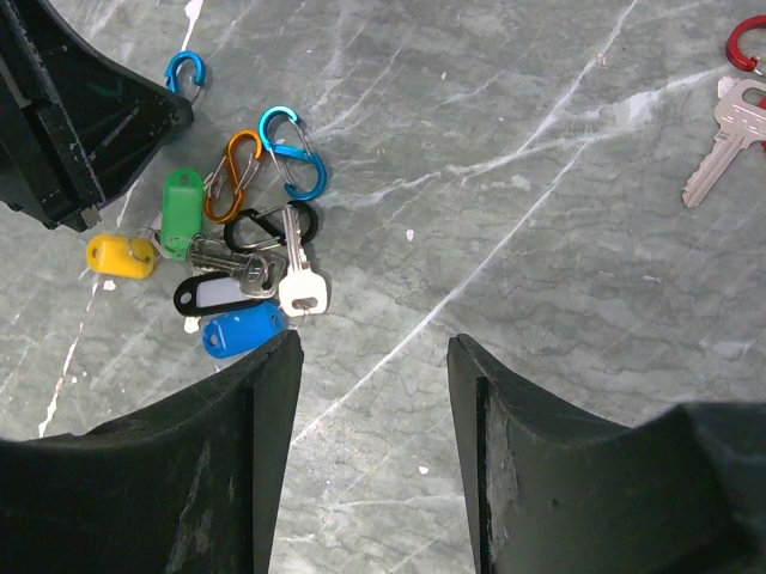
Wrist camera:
So how far away from us is the yellow tag @ (128, 257) in this picture?
(A) 26 cm (B) 12 cm
=> A
The gripper tips — how far from the green tag @ (184, 188)?
(A) 16 cm (B) 10 cm
=> A
For this image, determine the depth of the silver key @ (740, 120).
(A) 18 cm (B) 11 cm
=> A
